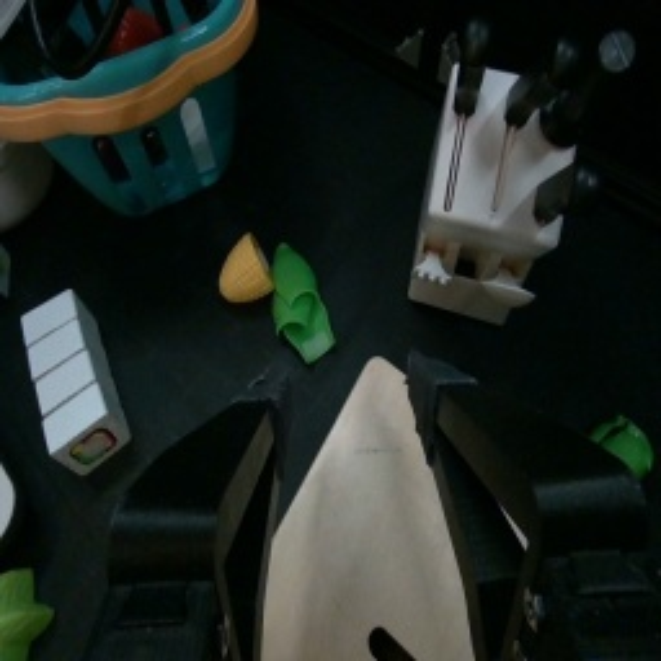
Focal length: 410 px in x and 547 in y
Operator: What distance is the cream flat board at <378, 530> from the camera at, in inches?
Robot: roughly 6.2 in
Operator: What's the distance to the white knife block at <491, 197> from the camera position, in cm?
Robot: roughly 21.9 cm
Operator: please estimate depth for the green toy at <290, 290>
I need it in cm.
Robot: roughly 30.0 cm
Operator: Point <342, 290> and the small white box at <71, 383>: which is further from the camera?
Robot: point <342, 290>
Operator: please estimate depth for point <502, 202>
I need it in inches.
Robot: roughly 8.6 in
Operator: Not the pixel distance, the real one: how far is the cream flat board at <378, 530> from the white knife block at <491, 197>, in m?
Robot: roughly 0.145 m
